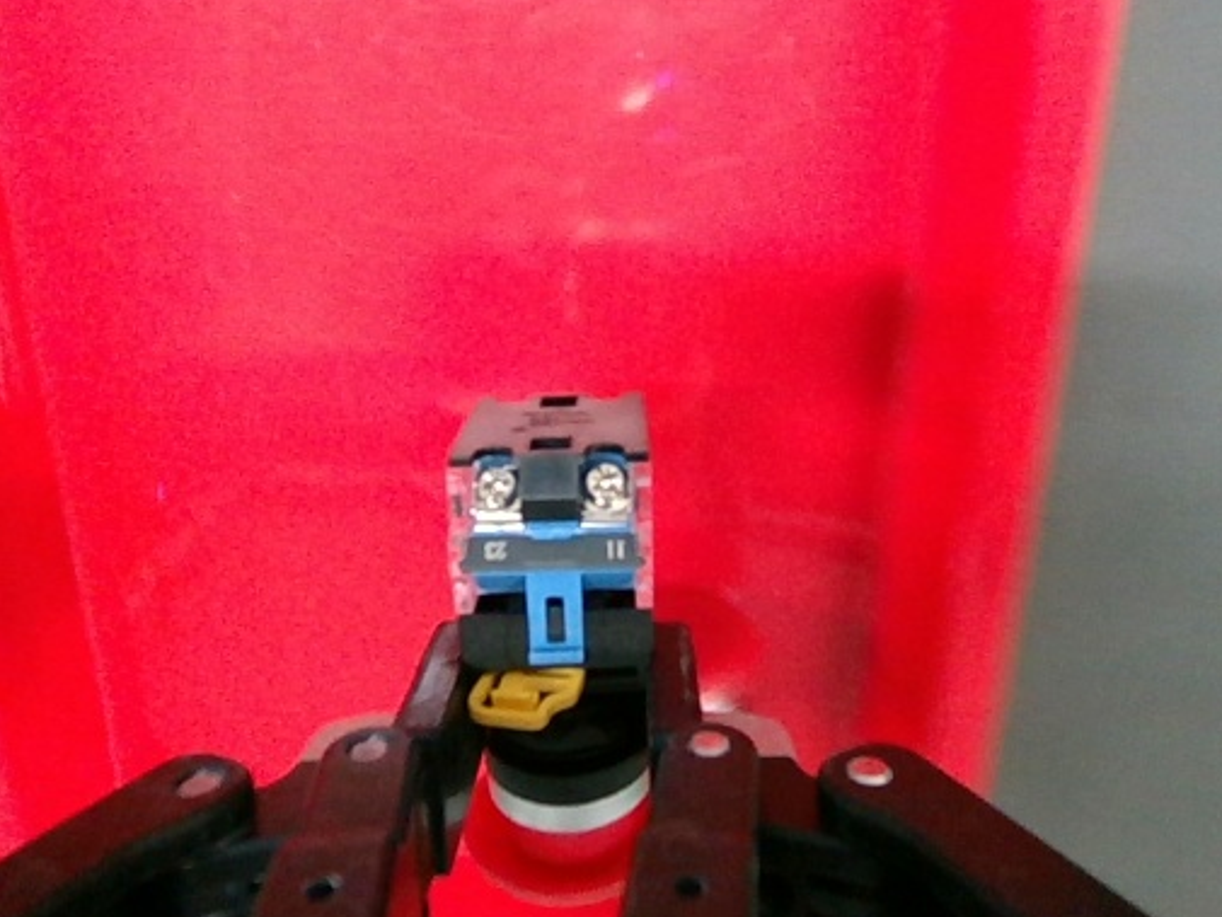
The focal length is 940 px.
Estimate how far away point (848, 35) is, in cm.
19.9
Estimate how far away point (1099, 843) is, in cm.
26.3
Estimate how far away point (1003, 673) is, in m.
0.247
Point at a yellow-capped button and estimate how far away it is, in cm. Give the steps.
Location: (523, 702)
Edges: (470, 699), (579, 699)
Apparent size = 579 − 470 = 109 px
True size ≈ 1.6 cm
Depth = focal length × true size / apparent size = 940 × 1.6 / 109 = 13.8 cm
